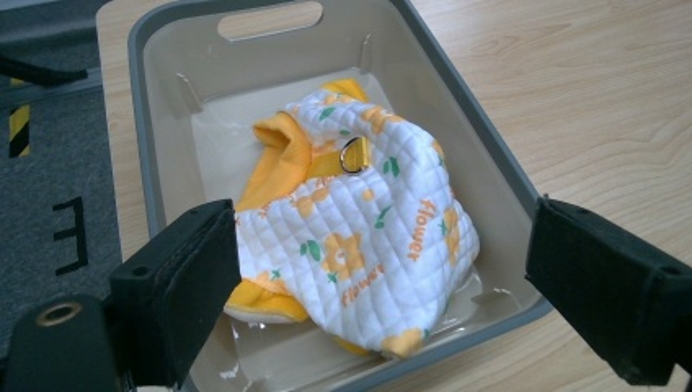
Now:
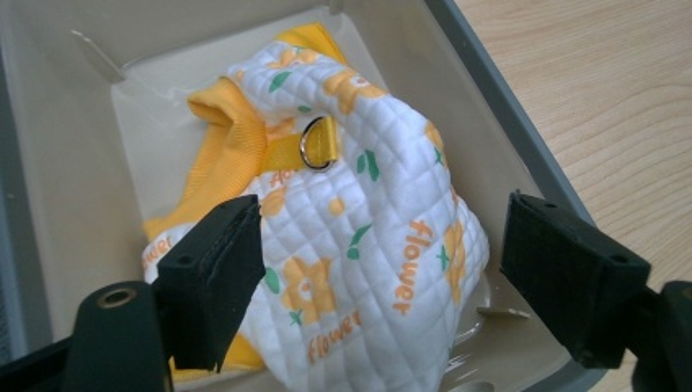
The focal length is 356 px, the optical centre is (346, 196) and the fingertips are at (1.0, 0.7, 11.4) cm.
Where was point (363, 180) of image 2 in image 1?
[387, 178]
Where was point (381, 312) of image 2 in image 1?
[399, 261]
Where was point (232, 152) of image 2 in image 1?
[286, 164]
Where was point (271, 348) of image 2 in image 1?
[312, 299]
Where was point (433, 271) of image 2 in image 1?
[436, 235]
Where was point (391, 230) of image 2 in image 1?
[408, 205]
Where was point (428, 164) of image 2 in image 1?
[433, 165]
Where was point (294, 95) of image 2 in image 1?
[338, 122]
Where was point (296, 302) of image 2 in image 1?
[332, 266]
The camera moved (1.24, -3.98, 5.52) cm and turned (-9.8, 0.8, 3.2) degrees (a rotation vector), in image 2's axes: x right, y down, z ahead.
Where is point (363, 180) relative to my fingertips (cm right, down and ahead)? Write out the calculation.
Match in image 1: (387, 178)
Lens distortion: small
Without the rotation = (387, 178) rotated by (9.8, -0.8, -3.2) degrees = (380, 114)
Disparity in y = 114 - 180 = -66 px
Pixels from centre = 114 - 196 = -82 px
Depth = (focal length * move down - pixels from centre * move ahead) / disparity = (356 * (-3.98) - (-82) * 5.52) / (-66) = (-1416.88 - (-452.64)) / (-66) = -964.24 / (-66) = 14.6 cm
Right of the camera = (x - centre x) * depth / focal length = (363 - 346) * 14.6 / 356 = 0.7 cm
Down from the camera = (y - centre y) * depth / focal length = (180 - 196) * 14.6 / 356 = -0.7 cm
From the fingertips = (right, down, depth) - fingertips = (0.7, -0.7, 14.6) - (1.0, 0.7, 11.4) = (-0.3, -1.4, 3.2) cm
Is that point where the fingertips would close? no
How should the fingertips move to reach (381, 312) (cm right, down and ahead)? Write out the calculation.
Match in image 1: (399, 261)
Lens distortion: small
Without the rotation = (399, 261) rotated by (9.8, -0.8, -3.2) degrees = (395, 197)
Disparity in y = 197 - 312 = -115 px
Pixels from centre = 197 - 196 = 1 px
Depth = (focal length * move down - pixels from centre * move ahead) / disparity = (356 * (-3.98) - 1 * 5.52) / (-115) = (-1416.88 - 5.52) / (-115) = -1422.4 / (-115) = 12.4 cm
Right of the camera = (x - centre x) * depth / focal length = (381 - 346) * 12.4 / 356 = 1.2 cm
Down from the camera = (y - centre y) * depth / focal length = (312 - 196) * 12.4 / 356 = 4.0 cm
From the fingertips = (right, down, depth) - fingertips = (1.2, 4.0, 12.4) - (1.0, 0.7, 11.4) = (0.2, 3.3, 1.0) cm
Is that point where the fingertips would close? no
